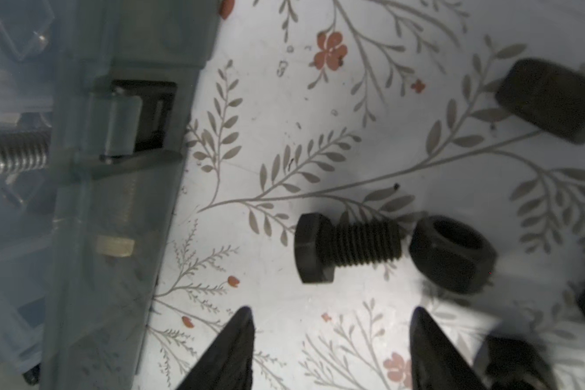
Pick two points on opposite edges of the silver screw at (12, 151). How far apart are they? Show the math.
Actual size ≈ 1.5 cm
Edge pixels: (11, 130), (14, 172)
Size in the image = √((14 − 11)² + (172 − 130)²) = 42 px
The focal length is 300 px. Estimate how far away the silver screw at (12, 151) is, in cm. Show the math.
Distance = focal length × actual size ÷ size in the image = 300 × 1.5 ÷ 42 = 10.7 cm
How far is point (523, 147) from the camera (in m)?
0.086
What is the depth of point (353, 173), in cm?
10.8
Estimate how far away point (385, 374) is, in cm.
11.5
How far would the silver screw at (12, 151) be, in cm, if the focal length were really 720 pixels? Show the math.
Distance = focal length × actual size ÷ size in the image = 720 × 1.5 ÷ 42 = 25.7 cm
